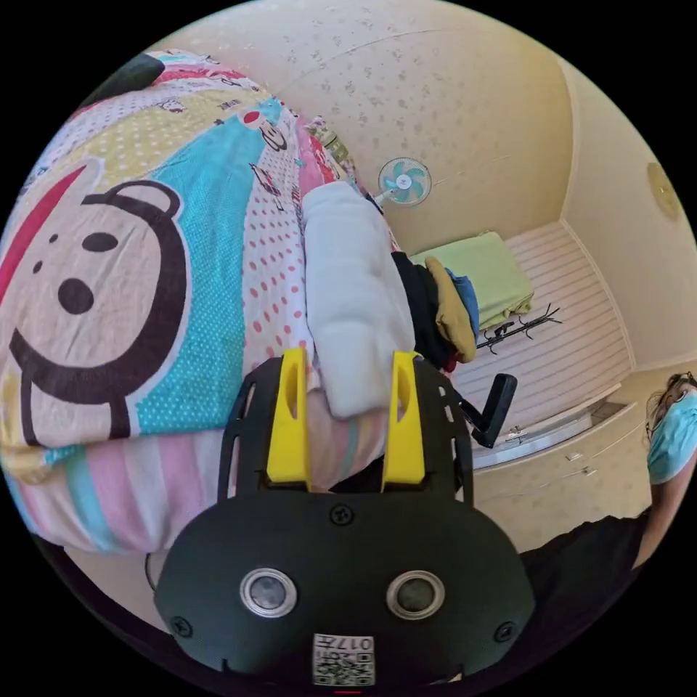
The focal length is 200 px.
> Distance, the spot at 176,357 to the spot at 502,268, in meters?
3.068 meters
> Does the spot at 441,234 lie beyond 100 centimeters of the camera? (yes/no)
Yes
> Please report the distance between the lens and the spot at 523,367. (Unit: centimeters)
217.2 centimeters
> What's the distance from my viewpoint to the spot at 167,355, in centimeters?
10.2 centimeters
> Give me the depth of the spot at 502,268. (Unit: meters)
2.084 meters
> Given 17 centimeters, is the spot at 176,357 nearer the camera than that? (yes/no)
Yes
